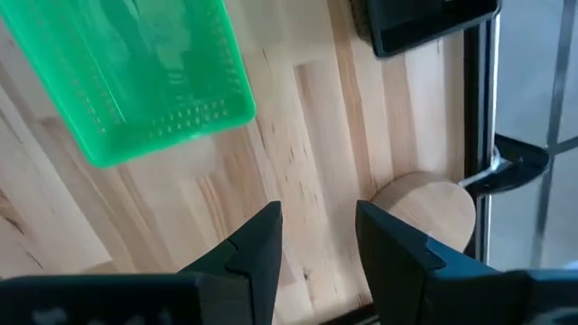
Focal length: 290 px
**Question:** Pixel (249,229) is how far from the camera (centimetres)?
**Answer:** 7.9 centimetres

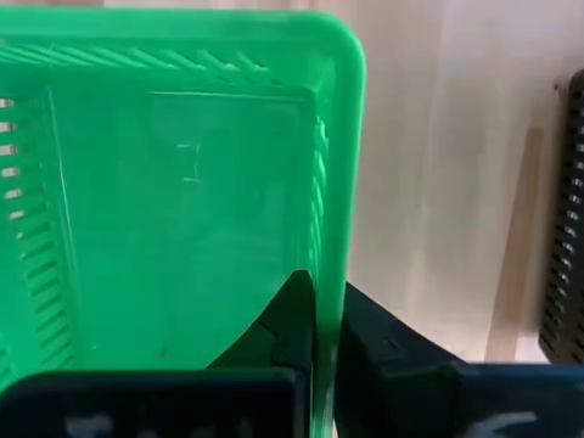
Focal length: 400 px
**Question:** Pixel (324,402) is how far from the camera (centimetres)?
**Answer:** 8.6 centimetres

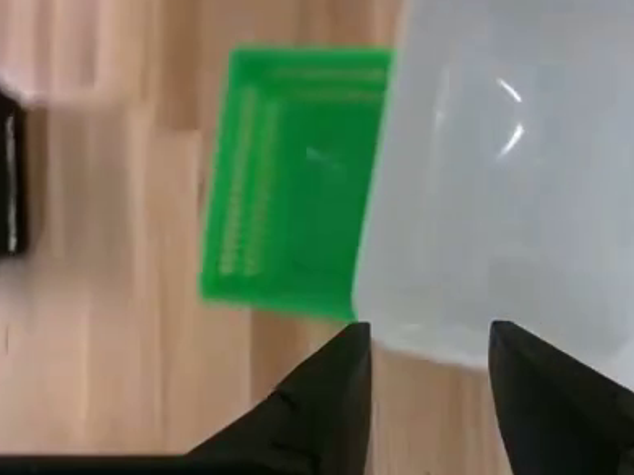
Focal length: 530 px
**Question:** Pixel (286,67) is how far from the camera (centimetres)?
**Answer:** 32.6 centimetres

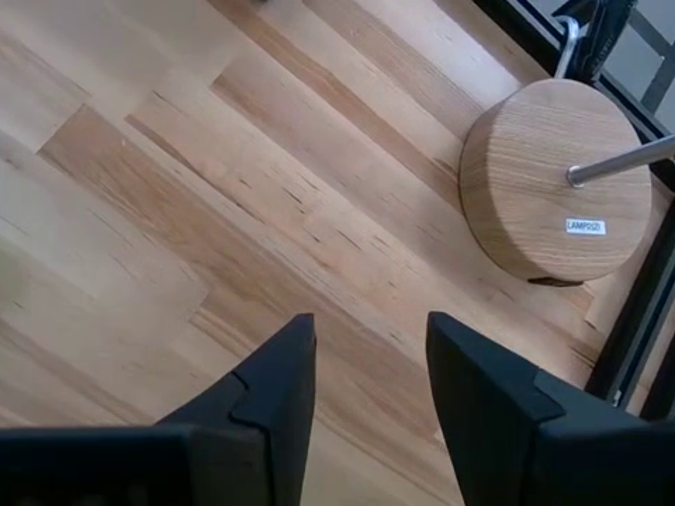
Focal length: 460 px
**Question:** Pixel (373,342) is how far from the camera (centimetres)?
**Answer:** 28.9 centimetres

